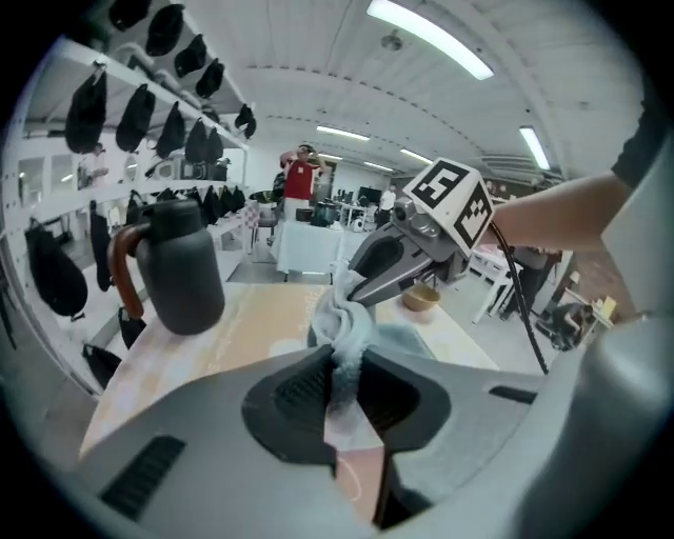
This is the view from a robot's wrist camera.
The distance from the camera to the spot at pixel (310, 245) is 1.59 meters.
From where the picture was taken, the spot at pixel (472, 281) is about 2.74 meters away.
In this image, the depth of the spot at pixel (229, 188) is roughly 1.20 meters.
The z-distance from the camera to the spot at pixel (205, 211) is 0.86 meters.
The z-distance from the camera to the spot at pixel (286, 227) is 1.49 meters.
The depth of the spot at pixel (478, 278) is 2.98 meters.
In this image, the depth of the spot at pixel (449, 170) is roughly 0.13 meters.
